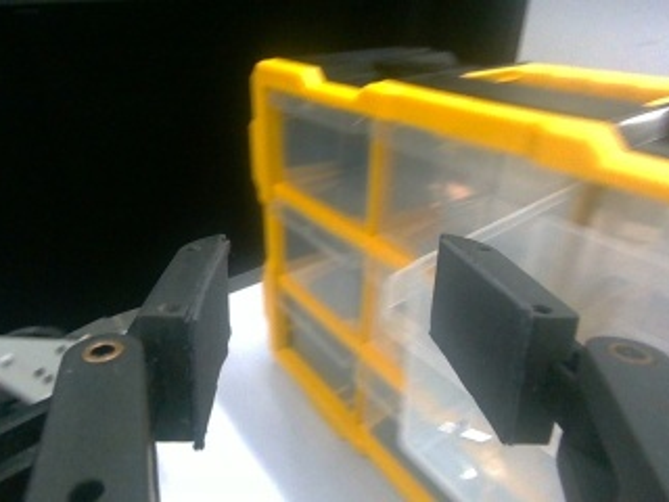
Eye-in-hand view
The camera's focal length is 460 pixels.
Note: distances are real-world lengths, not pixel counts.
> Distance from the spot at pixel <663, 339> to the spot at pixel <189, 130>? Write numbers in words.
one hundred three centimetres
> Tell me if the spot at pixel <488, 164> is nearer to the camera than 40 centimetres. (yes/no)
yes
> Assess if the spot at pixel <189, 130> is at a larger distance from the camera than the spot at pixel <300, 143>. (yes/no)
yes
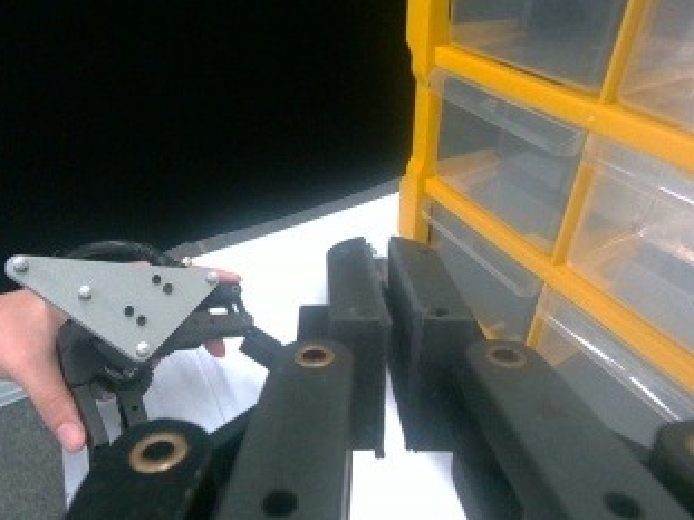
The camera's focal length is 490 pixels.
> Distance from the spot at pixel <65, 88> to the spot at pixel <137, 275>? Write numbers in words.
seventy-eight centimetres
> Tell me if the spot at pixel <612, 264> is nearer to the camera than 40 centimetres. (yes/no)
yes
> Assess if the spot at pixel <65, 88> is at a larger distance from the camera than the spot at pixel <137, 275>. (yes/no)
yes
